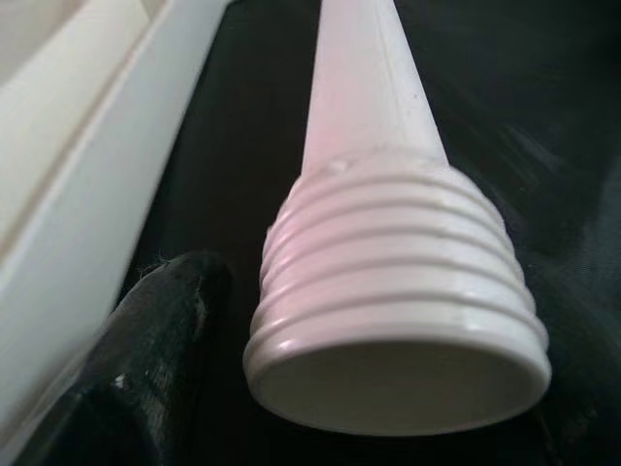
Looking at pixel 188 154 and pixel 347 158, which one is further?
pixel 188 154

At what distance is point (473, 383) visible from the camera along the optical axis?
6.0cm

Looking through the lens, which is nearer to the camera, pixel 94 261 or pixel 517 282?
pixel 517 282

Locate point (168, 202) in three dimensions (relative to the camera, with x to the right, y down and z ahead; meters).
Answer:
(-0.048, -0.008, 0.133)

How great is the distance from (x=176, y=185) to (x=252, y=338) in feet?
0.304

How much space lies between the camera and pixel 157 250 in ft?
0.383

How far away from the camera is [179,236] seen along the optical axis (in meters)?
0.122

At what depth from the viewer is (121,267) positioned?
0.349ft

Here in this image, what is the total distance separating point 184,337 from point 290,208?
0.094 feet

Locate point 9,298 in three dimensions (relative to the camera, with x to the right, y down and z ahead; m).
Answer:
(-0.054, 0.013, 0.070)

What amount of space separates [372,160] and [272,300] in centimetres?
3.0

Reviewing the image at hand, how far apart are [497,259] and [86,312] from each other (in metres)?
0.085

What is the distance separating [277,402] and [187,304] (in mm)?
24

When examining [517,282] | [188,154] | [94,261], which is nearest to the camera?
[517,282]

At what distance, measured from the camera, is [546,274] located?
0.224 ft

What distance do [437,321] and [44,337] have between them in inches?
2.86

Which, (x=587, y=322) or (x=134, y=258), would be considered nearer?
(x=587, y=322)

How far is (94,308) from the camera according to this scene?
9.1 cm

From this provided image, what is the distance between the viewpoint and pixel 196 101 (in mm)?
177

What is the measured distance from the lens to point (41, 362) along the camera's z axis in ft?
0.244

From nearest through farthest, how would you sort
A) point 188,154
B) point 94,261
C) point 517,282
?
point 517,282 < point 94,261 < point 188,154

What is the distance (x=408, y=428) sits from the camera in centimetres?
7.3

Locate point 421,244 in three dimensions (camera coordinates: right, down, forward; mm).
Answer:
(16, 2, 57)
